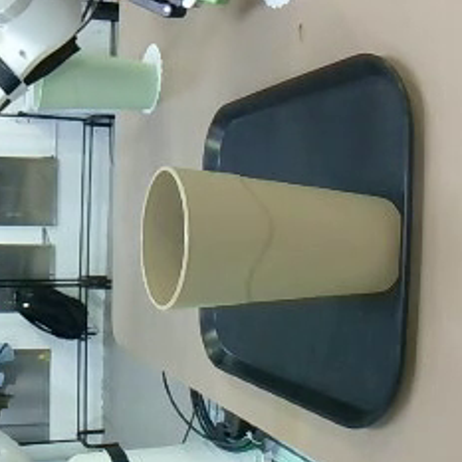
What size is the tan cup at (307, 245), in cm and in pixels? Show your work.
Real size ~ 16.7 cm
Edge pixels: (144, 236), (399, 251)
Size in pixels = sqrt((399 - 144)**2 + (251 - 236)**2) = 255 px
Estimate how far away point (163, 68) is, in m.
0.897
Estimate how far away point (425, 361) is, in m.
0.438
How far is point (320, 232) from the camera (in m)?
0.426
